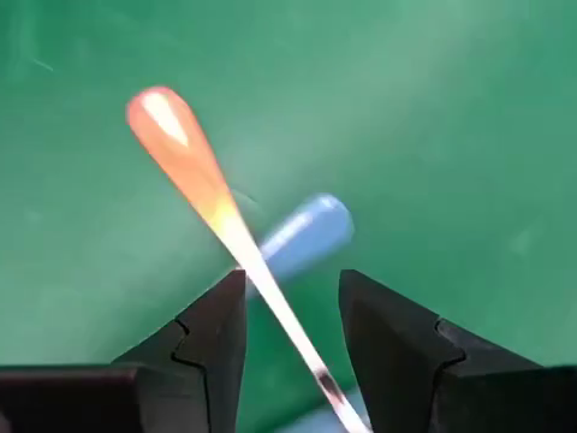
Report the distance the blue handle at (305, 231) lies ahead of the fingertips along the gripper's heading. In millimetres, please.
33 millimetres
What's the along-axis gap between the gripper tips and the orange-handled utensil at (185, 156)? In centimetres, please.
4.2 centimetres
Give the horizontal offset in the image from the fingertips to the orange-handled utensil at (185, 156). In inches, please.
1.4 inches to the left
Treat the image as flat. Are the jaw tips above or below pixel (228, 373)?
above
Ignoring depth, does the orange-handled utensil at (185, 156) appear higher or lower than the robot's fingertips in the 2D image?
higher
